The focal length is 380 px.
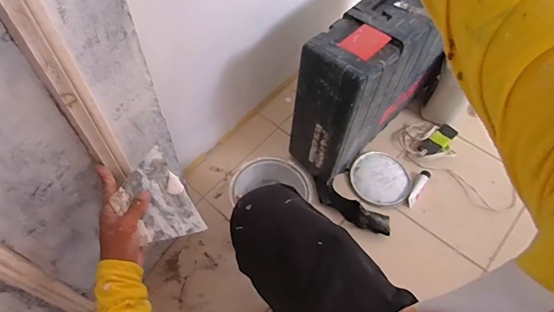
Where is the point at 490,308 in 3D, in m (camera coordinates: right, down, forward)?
(0.118, 0.086, 0.227)

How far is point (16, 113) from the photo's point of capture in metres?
0.392

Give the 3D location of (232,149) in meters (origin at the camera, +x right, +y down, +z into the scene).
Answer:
(-0.132, -0.019, 1.096)

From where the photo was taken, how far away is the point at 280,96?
1232mm

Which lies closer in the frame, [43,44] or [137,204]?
[43,44]

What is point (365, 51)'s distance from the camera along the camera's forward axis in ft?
2.430

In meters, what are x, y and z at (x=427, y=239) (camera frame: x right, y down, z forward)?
(0.370, 0.207, 0.989)

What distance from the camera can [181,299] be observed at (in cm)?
85.4

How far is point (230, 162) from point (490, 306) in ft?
2.905

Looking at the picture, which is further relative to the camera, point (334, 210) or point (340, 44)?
point (334, 210)

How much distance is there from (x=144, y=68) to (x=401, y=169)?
779 millimetres

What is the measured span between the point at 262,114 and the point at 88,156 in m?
0.708

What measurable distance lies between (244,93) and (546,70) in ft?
2.887

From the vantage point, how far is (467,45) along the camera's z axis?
0.769ft

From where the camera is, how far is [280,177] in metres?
0.917

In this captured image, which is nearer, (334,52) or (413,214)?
(334,52)

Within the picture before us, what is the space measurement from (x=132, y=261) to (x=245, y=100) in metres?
0.655

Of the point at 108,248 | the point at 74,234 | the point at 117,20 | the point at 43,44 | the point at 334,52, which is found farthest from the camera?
the point at 334,52

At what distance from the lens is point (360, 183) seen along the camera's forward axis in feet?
3.433

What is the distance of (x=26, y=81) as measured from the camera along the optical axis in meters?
0.387

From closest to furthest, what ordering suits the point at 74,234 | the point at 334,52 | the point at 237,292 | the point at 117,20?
the point at 117,20 → the point at 74,234 → the point at 334,52 → the point at 237,292

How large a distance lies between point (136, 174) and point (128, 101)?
108 mm

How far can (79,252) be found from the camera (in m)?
0.621
